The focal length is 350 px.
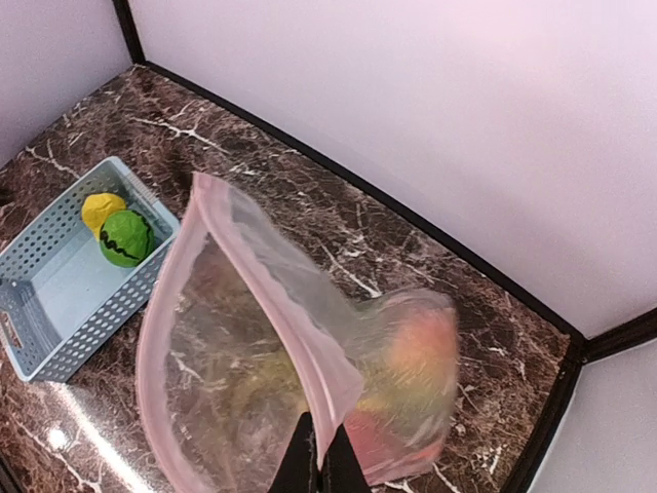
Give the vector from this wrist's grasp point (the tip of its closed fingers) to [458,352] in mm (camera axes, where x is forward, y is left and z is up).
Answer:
(342, -188, -90)

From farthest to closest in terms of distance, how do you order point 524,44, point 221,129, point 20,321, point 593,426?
1. point 221,129
2. point 20,321
3. point 593,426
4. point 524,44

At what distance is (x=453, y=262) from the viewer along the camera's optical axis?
50.0 cm

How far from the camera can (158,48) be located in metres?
0.691

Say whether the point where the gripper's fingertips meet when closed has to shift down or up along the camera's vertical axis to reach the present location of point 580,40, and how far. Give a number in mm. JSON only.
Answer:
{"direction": "up", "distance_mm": 243}

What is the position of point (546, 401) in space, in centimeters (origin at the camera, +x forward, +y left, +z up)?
(40.1, -32.9, -22.2)

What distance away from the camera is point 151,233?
0.451 m

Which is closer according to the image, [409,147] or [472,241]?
[409,147]

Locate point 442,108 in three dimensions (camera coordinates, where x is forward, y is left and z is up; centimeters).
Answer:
(39.0, -15.2, 17.0)

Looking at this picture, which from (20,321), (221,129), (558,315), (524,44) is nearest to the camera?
(524,44)

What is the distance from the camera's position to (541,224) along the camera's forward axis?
40.3 cm

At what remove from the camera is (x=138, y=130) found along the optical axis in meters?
0.607

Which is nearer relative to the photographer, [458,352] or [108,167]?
[458,352]

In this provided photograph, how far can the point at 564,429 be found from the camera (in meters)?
0.404

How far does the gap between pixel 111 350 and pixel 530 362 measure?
59.1 cm

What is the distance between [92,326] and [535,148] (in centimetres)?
57.0

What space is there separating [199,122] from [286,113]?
0.569 feet

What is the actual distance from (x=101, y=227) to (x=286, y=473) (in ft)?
1.540

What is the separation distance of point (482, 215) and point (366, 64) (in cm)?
26.3

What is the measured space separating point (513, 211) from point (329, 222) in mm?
267

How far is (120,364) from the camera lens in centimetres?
40.3

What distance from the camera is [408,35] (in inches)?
13.62

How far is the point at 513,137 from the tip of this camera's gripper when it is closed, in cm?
38.6

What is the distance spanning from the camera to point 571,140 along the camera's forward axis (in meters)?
0.300

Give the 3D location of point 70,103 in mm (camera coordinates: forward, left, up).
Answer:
(671, 616, 357)

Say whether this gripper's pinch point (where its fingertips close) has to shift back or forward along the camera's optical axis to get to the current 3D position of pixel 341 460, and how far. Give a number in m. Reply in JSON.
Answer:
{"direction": "back", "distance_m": 0.026}

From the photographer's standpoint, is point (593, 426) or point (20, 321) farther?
point (20, 321)
